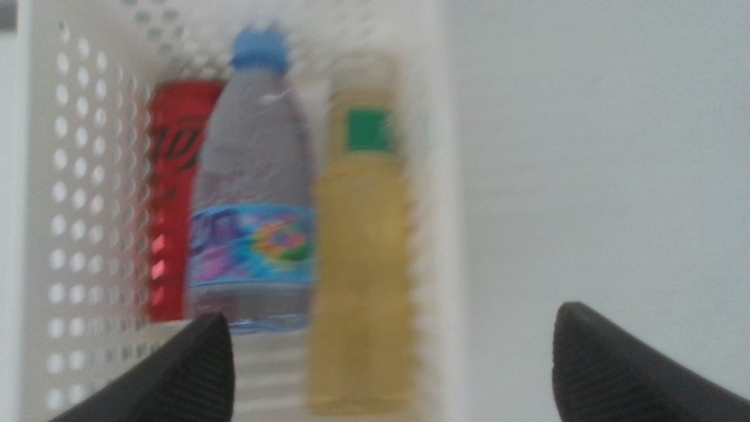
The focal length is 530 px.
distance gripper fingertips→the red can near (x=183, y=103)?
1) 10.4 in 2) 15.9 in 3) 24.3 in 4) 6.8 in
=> 1) 10.4 in
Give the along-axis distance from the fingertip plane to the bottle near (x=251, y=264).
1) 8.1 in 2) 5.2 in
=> 2) 5.2 in
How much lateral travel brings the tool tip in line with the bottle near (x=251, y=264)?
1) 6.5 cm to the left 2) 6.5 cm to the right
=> 1) 6.5 cm to the left
